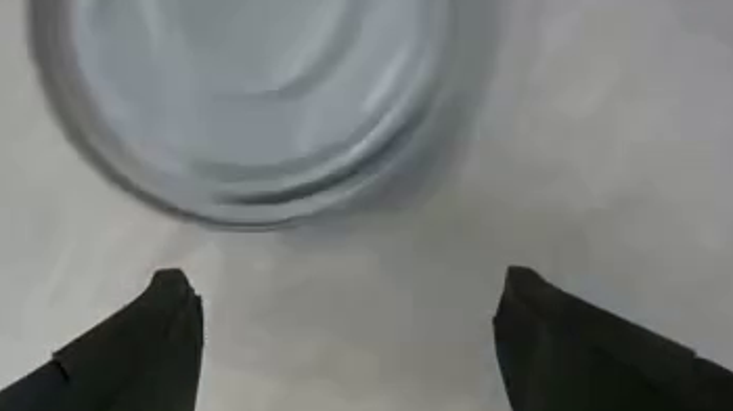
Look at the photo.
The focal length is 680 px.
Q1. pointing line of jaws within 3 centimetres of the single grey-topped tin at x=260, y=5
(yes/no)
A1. no

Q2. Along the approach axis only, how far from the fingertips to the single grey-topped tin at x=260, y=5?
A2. 65 millimetres

